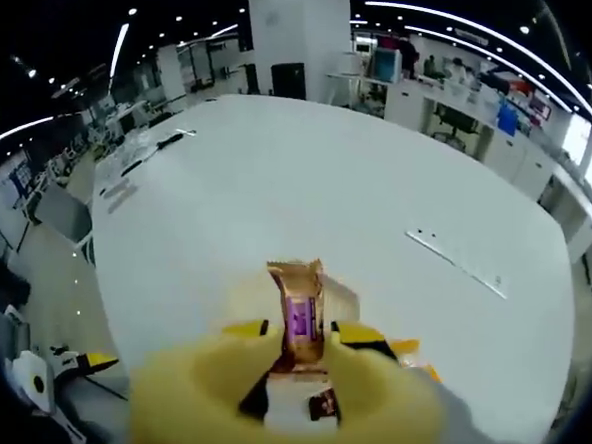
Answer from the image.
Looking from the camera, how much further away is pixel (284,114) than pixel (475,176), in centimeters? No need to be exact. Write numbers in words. thirty-eight centimetres
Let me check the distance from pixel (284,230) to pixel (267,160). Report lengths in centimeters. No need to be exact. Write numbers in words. twenty-eight centimetres
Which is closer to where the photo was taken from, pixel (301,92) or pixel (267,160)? pixel (267,160)
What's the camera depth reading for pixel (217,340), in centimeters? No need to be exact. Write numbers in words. six centimetres
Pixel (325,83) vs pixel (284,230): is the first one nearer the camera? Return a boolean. false
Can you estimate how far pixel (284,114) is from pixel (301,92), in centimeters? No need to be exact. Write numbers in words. one hundred seventy-eight centimetres
